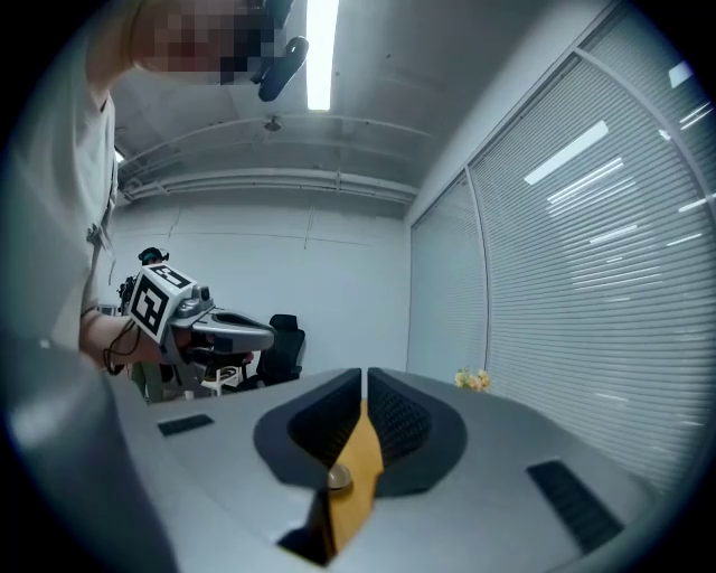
With point (440, 350) set to zero depth, point (394, 233) sits at 103.9 centimetres.
From point (440, 350) to point (496, 345) it is 55.0 centimetres.
A straight line from point (449, 378) to point (352, 135) would be 291.0 centimetres long.
Point (352, 135) appears at a camera distance of 182.2 centimetres.
